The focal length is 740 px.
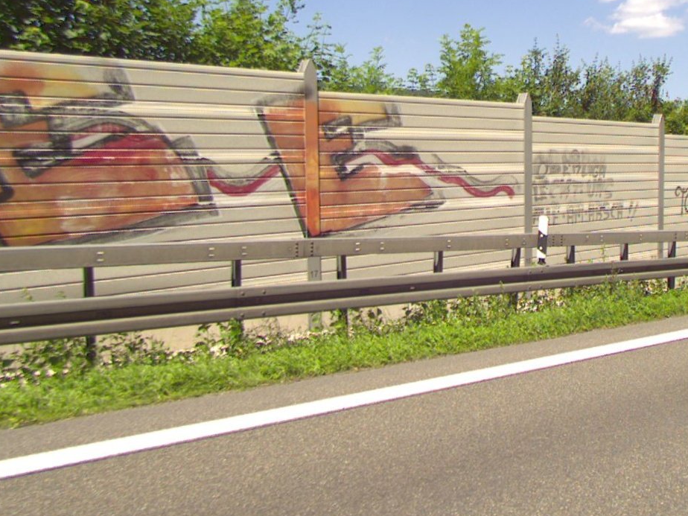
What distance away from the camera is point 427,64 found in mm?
17159

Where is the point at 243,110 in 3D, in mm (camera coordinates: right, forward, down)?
(-1164, 8871, -1675)

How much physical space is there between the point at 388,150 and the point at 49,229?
14.1ft

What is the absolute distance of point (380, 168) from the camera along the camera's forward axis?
10054 mm

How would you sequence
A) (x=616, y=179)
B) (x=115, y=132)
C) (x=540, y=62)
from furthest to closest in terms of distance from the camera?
(x=540, y=62)
(x=616, y=179)
(x=115, y=132)

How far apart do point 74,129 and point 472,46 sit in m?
7.14

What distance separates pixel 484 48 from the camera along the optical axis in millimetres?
12692

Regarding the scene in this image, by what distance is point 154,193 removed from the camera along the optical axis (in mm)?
8442

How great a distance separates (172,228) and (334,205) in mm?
2118

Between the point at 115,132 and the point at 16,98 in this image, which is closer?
the point at 16,98

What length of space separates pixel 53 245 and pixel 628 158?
33.7 ft

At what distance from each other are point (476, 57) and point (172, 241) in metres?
6.62

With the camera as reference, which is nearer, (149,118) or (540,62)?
(149,118)

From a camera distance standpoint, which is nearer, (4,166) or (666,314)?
(4,166)

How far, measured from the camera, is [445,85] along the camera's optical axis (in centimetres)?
1383

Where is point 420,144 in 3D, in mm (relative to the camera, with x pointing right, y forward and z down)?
(1090, 10350, -1537)

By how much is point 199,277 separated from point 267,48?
14.0 ft

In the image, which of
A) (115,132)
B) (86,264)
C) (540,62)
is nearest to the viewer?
(86,264)

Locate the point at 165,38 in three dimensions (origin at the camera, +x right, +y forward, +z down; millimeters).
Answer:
(-2629, 11325, -3173)

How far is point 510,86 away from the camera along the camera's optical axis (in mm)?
13803

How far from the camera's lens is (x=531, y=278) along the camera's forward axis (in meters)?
9.44

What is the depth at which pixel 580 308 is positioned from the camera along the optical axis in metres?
9.53

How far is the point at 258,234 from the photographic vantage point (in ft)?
30.1
